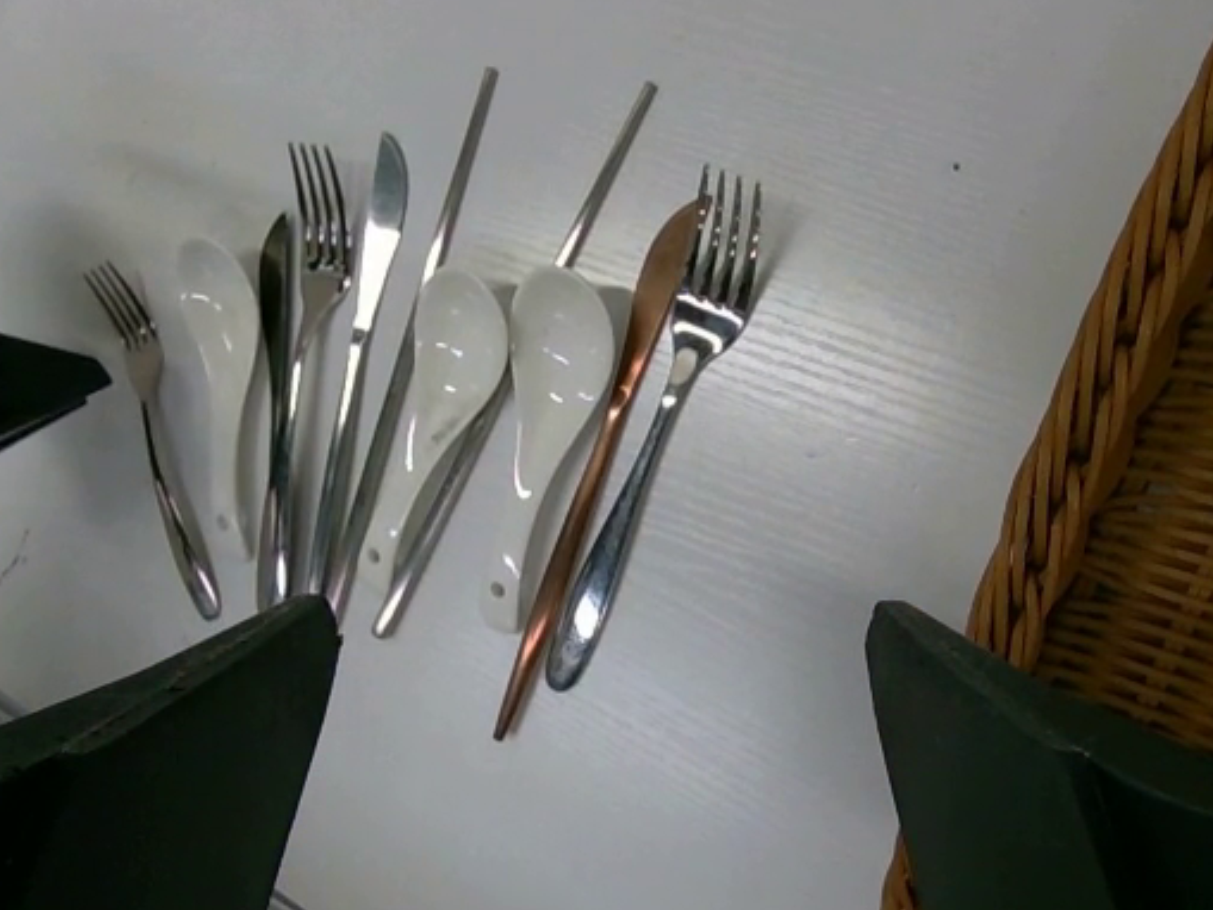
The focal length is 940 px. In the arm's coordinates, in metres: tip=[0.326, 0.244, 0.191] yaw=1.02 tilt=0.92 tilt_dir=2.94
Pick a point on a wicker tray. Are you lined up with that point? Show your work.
Wicker tray: at (1180, 575)
Spot straight below the gripper: (832, 543)
Error right in the picture ≈ 0.099 m
Error up in the picture ≈ -0.005 m
Picture right, in the arm's axes = (cos(yaw), sin(yaw)) = (cos(1.02), sin(1.02)) = (0.523, 0.852)
Picture up, in the arm's axes = (-sin(yaw), cos(yaw)) = (-0.852, 0.523)
Move = error right · picture right + error up · picture up = 0.099 · (0.523, 0.852) + (-0.005) · (-0.852, 0.523) = (0.056, 0.082) m
New position = tip + move = (0.326, 0.244) + (0.056, 0.082) = (0.382, 0.326) m
Distance to move = √(0.056² + 0.082²) = 0.099 m
Lined up (within 0.02 m)? 0.099 ≥ 0.02, so no
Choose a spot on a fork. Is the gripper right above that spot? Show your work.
Fork: at (117, 296)
Spot straight below the gripper: (832, 543)
Error right in the picture ≈ -0.325 m
Error up in the picture ≈ 0.102 m
Picture right, in the arm's axes = (cos(yaw), sin(yaw)) = (cos(1.02), sin(1.02)) = (0.523, 0.852)
Picture up, in the arm's axes = (-sin(yaw), cos(yaw)) = (-0.852, 0.523)
Move = error right · picture right + error up · picture up = -0.325 · (0.523, 0.852) + 0.102 · (-0.852, 0.523) = (-0.257, -0.224) m
New position = tip + move = (0.326, 0.244) + (-0.257, -0.224) = (0.069, 0.020) m
Distance to move = √((-0.257)² + (-0.224)²) = 0.341 m
Lined up (within 0.02 m)? 0.341 ≥ 0.02, so no
